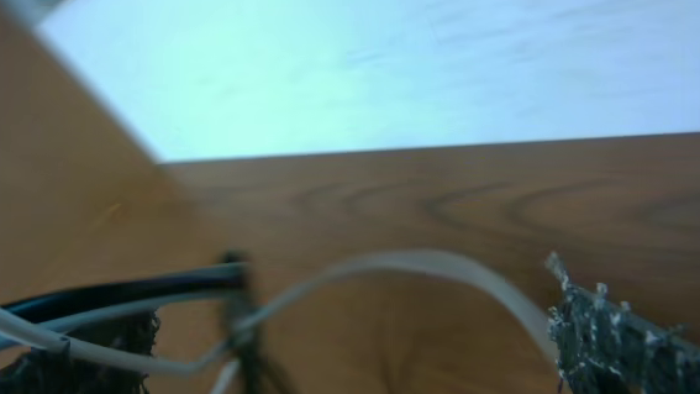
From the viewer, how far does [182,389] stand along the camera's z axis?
0.425 metres

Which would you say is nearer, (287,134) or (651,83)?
(651,83)

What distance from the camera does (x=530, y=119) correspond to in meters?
0.441

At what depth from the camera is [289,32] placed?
489 millimetres

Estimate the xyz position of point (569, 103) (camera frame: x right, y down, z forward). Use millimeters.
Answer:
(225, -96, 409)

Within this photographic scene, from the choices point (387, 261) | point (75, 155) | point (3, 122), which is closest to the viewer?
point (387, 261)

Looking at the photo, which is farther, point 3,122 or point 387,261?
point 3,122

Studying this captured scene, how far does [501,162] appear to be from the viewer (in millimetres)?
462

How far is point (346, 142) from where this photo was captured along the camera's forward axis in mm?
596

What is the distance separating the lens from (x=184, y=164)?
33.38 inches

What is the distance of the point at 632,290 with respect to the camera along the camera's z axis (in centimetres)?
30.9

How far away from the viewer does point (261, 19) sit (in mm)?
492

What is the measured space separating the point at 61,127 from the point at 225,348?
0.623 metres

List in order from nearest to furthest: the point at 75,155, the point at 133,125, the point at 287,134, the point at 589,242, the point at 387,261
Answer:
the point at 589,242 → the point at 387,261 → the point at 287,134 → the point at 75,155 → the point at 133,125

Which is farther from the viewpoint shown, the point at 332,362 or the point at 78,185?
the point at 78,185

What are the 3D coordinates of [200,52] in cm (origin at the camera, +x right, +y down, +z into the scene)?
(-22.2, -21.5, 58.5)

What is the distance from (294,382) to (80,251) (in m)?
0.614

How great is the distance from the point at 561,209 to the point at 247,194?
0.455m

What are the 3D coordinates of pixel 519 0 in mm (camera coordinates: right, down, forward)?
(153, -177, 357)

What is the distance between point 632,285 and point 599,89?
0.189m

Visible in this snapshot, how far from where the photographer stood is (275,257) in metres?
0.511

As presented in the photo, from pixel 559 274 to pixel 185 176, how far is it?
2.286 ft

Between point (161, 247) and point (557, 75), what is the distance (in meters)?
0.608
